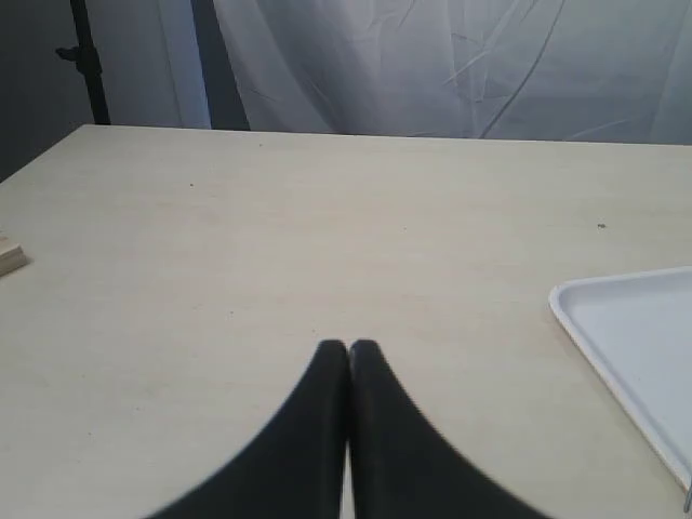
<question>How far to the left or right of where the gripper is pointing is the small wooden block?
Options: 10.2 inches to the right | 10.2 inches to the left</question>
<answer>10.2 inches to the left</answer>
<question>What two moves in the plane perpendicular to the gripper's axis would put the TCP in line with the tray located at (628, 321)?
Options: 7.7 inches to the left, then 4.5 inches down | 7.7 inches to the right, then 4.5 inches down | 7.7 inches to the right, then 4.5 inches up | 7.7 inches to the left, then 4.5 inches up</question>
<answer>7.7 inches to the right, then 4.5 inches down</answer>
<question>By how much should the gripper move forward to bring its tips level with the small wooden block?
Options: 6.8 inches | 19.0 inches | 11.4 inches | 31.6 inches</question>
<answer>11.4 inches</answer>
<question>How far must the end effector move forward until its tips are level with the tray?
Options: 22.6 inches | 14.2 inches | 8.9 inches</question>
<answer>8.9 inches</answer>
